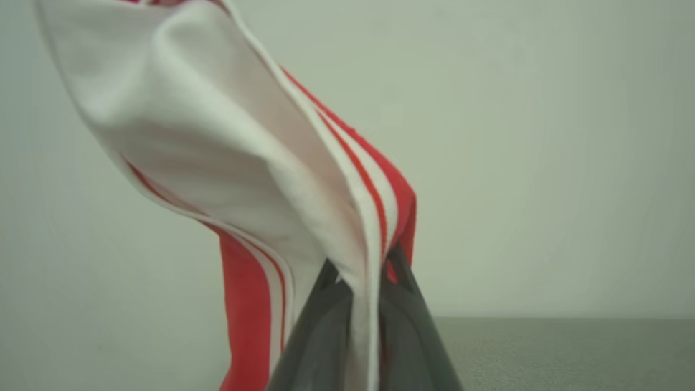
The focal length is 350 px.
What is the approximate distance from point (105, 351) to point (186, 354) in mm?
152

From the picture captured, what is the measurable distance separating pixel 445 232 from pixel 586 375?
28.1 cm

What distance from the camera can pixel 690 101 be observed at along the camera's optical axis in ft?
1.582

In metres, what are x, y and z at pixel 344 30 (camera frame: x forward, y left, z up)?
(0.498, 0.003, 0.221)

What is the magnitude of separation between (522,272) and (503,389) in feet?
0.754

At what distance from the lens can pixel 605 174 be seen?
1.701 ft

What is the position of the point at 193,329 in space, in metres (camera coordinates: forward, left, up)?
(0.641, 0.281, -0.245)

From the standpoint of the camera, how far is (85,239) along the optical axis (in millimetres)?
606

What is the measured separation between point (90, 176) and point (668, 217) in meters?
0.936

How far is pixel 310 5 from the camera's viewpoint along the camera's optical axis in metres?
0.493

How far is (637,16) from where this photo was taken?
1.509 feet

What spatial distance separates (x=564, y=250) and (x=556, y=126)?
207 millimetres

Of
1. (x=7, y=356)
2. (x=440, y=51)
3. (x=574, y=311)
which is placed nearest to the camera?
(x=440, y=51)

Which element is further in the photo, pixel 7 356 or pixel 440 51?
pixel 7 356

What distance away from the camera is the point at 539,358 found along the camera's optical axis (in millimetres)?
455

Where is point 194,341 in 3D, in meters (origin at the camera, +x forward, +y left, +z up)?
(0.647, 0.284, -0.270)

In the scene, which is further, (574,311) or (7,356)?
(7,356)

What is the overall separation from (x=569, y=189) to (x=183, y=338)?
2.357ft

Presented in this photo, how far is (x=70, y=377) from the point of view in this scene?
2.223 ft

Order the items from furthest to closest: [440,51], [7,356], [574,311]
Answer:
[7,356] → [574,311] → [440,51]

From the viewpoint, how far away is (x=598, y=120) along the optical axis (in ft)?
1.644

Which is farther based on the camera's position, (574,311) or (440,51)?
(574,311)

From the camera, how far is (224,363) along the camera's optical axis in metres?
0.656
